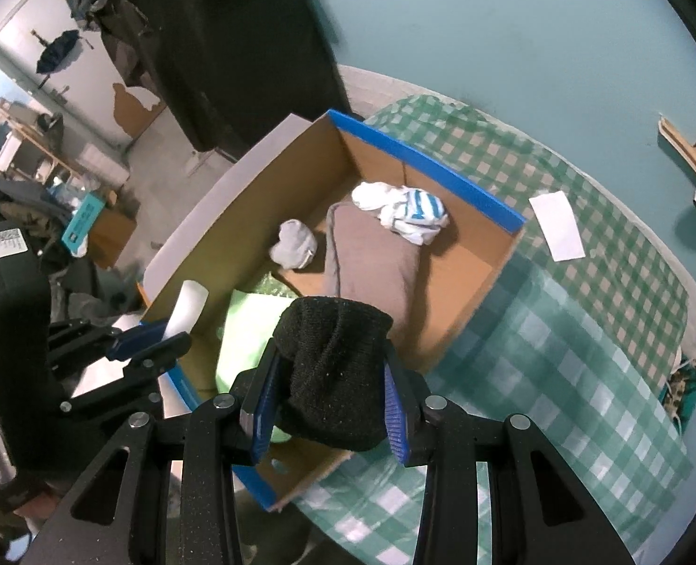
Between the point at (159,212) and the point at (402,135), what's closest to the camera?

the point at (402,135)

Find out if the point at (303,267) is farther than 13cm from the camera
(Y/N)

Y

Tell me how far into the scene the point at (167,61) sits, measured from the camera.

~46.5cm

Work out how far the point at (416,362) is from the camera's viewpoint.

~28.4cm

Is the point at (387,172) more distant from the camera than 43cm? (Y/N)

N

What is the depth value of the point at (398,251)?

~27.9cm

